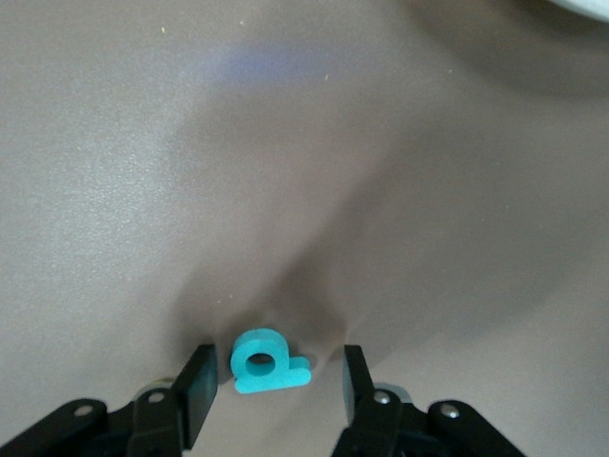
* **true distance the surface at (23, 394) to the surface at (544, 208):** 9.1in
* **depth to the surface at (258, 164):** 5.5in
* **the surface at (23, 394) distance from viewpoint:** 6.0in
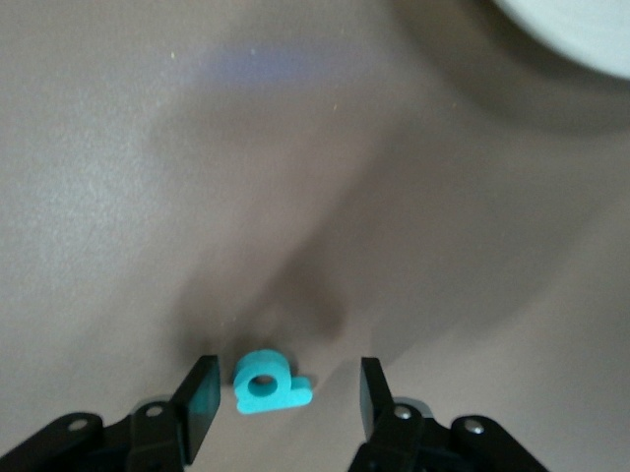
* **true distance the surface at (245, 354) to the surface at (117, 184):** 3.3in
* **depth to the surface at (233, 25):** 5.1in
* **the surface at (117, 184) distance from viewpoint:** 5.4in
